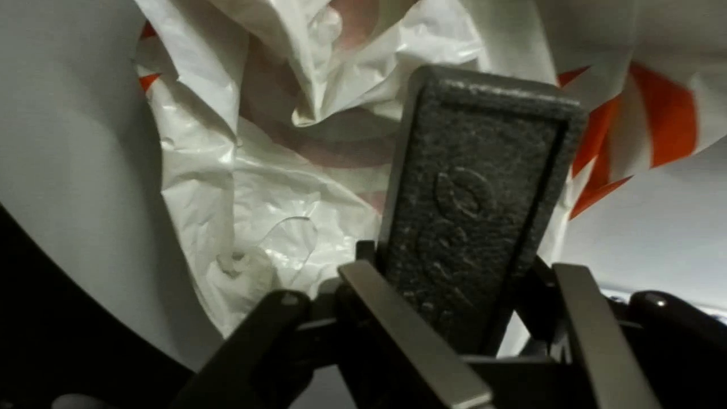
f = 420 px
[request] Camera distance of the spot at pixel (111, 301)? Give it in meters. No need to be exact. Digits only.
[reply] 0.46
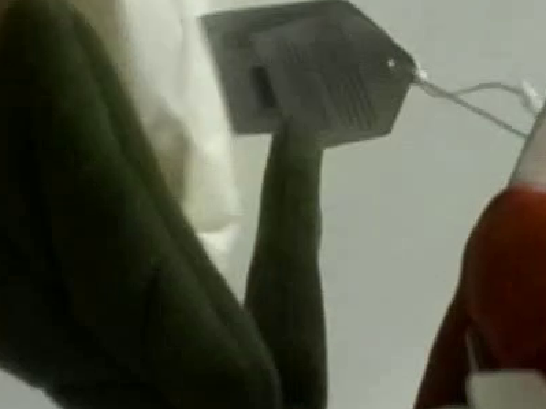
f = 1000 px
[request] Camera distance of the spot at pixel (367, 396)? Give it in meters. No need to be exact. Digits only.
[reply] 0.36
